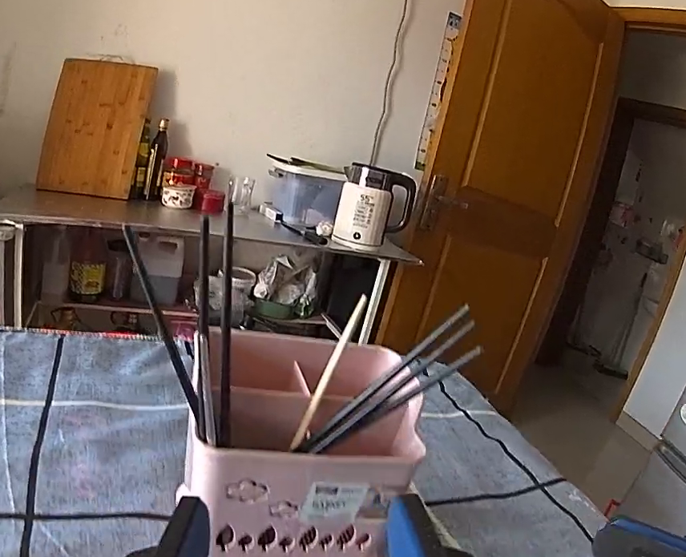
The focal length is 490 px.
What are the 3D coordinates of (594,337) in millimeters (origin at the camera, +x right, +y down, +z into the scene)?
(2058, 390, 3648)

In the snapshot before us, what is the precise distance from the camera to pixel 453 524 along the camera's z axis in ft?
1.29

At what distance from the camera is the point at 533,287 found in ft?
6.22

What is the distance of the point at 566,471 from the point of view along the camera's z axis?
1.96m

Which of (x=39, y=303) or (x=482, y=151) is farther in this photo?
(x=482, y=151)

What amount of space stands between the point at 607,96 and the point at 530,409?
1.67 meters

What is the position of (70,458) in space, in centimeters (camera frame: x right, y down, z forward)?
(-22.2, 13.9, 33.7)

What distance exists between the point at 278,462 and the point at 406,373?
0.289 feet

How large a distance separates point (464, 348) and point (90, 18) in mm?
1771

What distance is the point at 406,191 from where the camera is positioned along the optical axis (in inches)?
56.50

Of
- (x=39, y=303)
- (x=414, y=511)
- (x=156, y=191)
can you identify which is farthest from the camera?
(x=156, y=191)

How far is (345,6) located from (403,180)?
758mm

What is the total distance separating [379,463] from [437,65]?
1858 mm

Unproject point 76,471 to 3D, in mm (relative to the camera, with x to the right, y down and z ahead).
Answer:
(-210, 145, 325)

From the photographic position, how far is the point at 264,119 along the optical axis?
1.63 meters

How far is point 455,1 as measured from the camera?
175.5 cm

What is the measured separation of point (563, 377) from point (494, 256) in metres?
1.92

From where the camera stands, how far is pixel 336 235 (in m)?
1.42

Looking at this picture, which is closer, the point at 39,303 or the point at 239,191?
the point at 39,303

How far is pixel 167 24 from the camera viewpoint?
4.592 ft

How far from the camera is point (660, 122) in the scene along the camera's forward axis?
2.74 meters

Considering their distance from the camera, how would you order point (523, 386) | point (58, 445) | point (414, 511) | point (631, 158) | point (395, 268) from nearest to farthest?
point (414, 511) → point (58, 445) → point (395, 268) → point (523, 386) → point (631, 158)
